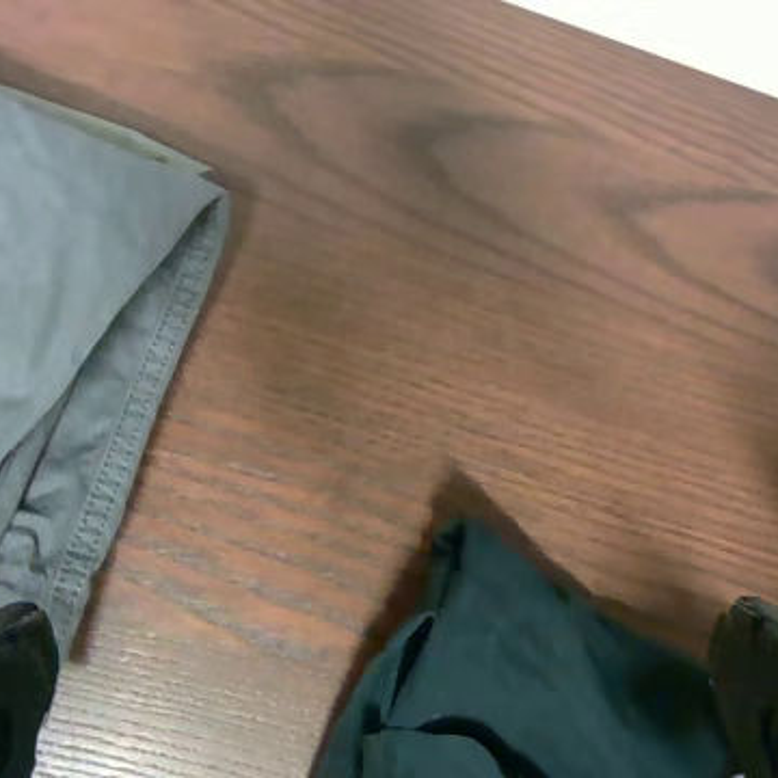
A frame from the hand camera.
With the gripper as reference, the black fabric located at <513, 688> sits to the right.
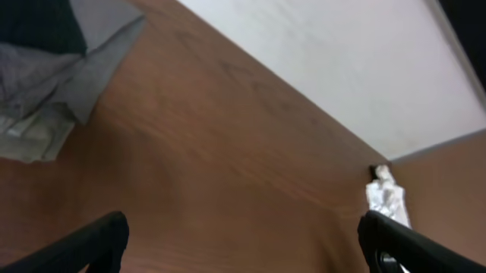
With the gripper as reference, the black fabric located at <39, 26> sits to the left.
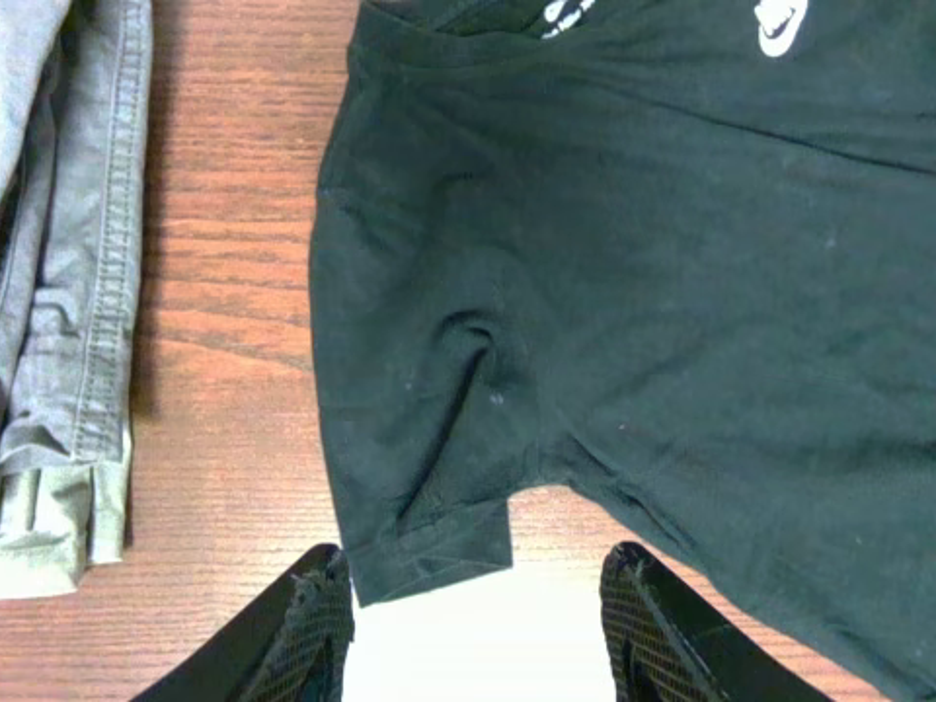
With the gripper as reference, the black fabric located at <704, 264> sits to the right.
